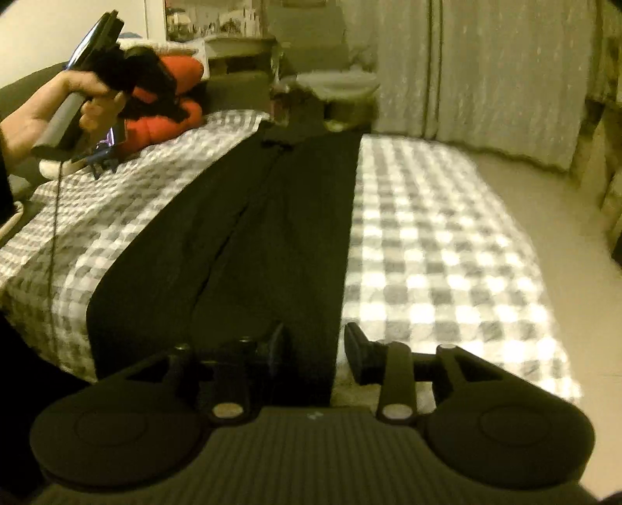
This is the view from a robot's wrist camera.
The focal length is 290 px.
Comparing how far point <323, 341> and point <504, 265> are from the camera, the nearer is point <323, 341>.
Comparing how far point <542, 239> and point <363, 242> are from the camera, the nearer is point <363, 242>.
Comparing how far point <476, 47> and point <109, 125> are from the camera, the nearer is point <109, 125>.
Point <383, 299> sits 197 millimeters from the camera.
